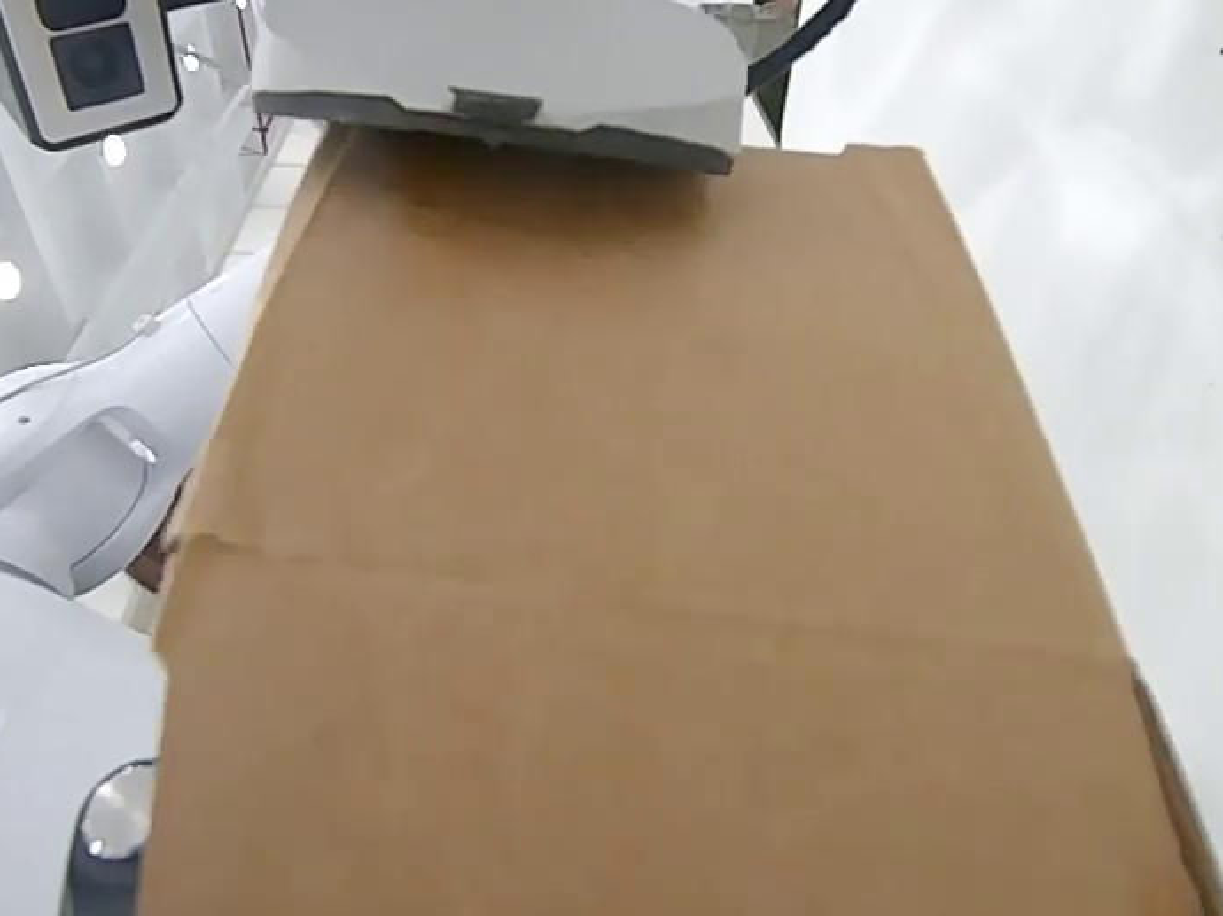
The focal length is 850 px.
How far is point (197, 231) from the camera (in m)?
5.357
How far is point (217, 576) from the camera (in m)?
0.064
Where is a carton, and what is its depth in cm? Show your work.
Location: (665, 759)
Endpoints: (169, 683), (1171, 757)
Apparent size = √((1171 − 169)² + (757 − 683)²) = 1005 px
Actual size ≈ 7.5 cm
Depth = focal length × actual size / apparent size = 850 × 7.5 / 1005 = 6.3 cm
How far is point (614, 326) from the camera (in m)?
0.084
